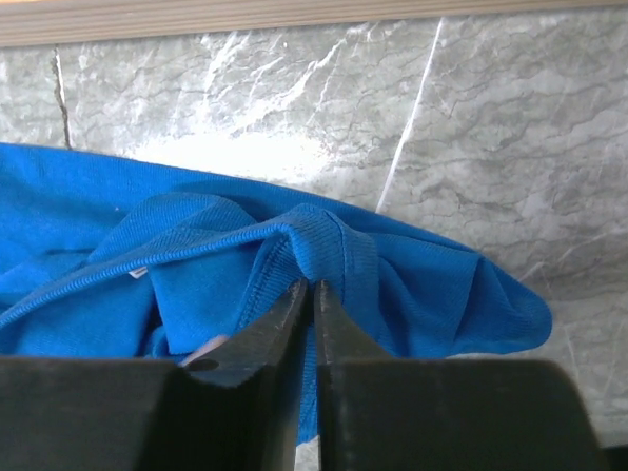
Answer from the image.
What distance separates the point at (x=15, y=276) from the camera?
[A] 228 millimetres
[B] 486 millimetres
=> A
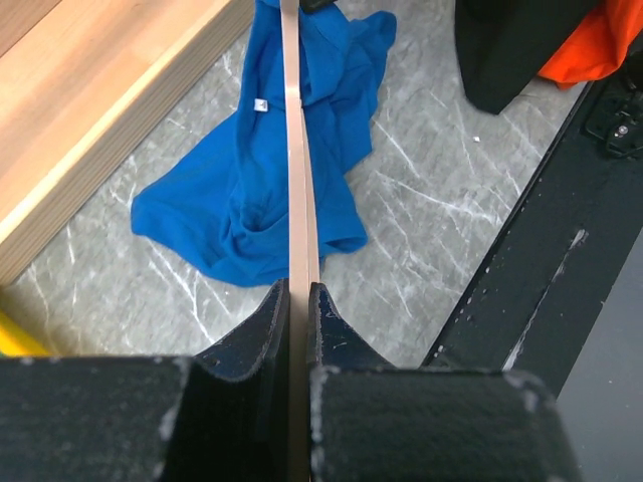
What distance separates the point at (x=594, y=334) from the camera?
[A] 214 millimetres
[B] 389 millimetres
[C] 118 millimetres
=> B
